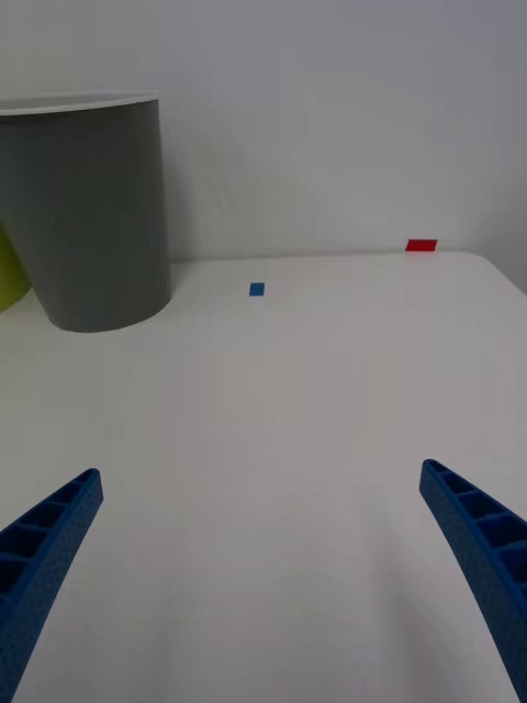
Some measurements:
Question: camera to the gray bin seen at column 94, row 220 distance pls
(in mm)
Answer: 419 mm

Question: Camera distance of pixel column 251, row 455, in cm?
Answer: 33.2 cm

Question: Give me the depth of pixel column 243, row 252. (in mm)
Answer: 647 mm

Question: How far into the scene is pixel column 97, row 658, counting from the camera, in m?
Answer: 0.221 m

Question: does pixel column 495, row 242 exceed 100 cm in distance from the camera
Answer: no

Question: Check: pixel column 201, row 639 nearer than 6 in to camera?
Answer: no

